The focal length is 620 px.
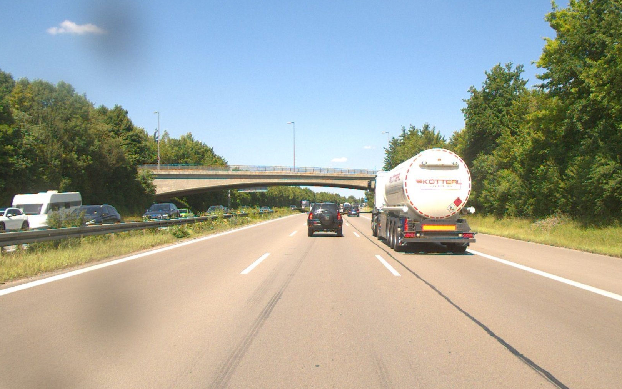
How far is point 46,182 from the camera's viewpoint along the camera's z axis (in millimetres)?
68004

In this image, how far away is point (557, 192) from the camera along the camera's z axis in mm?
37099

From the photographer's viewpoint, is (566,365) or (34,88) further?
(34,88)

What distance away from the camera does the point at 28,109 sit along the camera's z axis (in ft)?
221

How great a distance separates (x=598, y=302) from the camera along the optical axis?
10.0 metres

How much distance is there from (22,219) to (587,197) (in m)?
33.7

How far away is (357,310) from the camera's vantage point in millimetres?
8999

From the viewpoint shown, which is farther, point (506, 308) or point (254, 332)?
point (506, 308)

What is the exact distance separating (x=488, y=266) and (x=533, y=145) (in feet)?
90.8

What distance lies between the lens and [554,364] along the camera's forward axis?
19.7 ft

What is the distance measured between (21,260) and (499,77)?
48.2 m

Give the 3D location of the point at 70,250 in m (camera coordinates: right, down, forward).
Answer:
(-6.51, 1.46, 17.16)

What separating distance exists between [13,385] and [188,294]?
5391 millimetres

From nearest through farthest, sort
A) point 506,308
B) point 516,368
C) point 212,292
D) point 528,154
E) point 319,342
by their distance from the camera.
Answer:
1. point 516,368
2. point 319,342
3. point 506,308
4. point 212,292
5. point 528,154

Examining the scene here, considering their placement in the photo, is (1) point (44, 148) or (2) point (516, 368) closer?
(2) point (516, 368)

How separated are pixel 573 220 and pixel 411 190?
18.8 meters

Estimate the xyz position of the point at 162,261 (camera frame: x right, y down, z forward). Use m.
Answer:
(-3.96, 1.71, 16.82)

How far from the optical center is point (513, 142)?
162 feet

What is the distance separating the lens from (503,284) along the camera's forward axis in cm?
1227

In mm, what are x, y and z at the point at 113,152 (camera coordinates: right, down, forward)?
(-25024, -4996, 80282)

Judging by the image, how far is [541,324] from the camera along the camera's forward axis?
8.02 metres

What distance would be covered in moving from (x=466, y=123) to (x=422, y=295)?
47.2 metres

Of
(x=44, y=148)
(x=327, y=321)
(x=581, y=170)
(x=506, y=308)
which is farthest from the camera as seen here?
(x=44, y=148)
